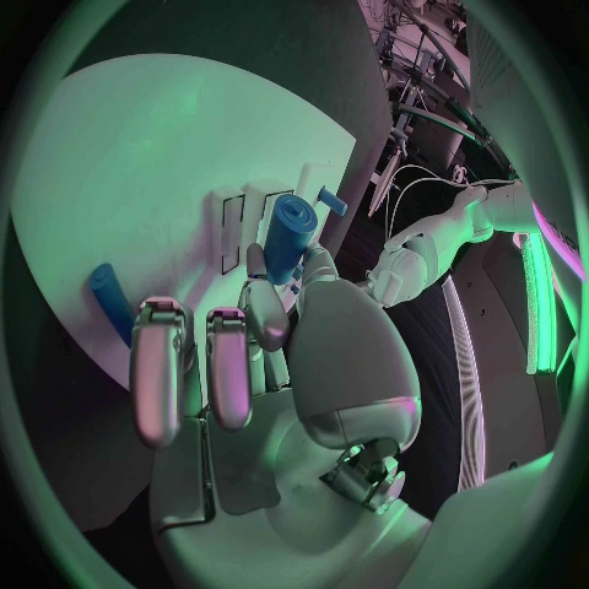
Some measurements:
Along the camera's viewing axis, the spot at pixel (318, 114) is 0.128 metres out.
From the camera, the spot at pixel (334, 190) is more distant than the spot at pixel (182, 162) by 0.205 metres.
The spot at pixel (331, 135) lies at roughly 0.168 metres from the camera.
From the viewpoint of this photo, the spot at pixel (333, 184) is 0.252 metres away.
